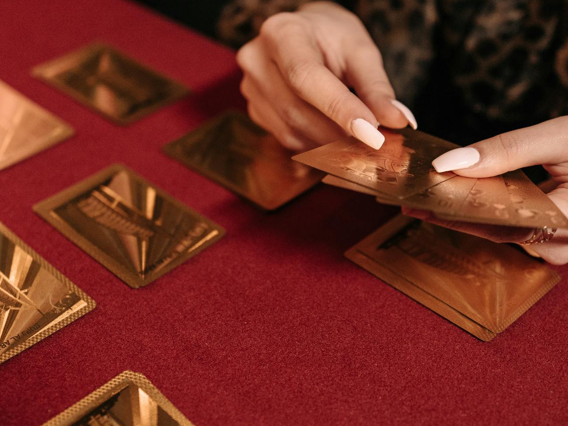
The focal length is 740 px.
### Estimate how far from the lens the stack of gold cards located at (433,187) is. (in cm)
That's 31.2 cm.

### Estimate the distance between the camera and the gold tarot card located at (455,273). (in cm)
Approximately 34.7 cm.

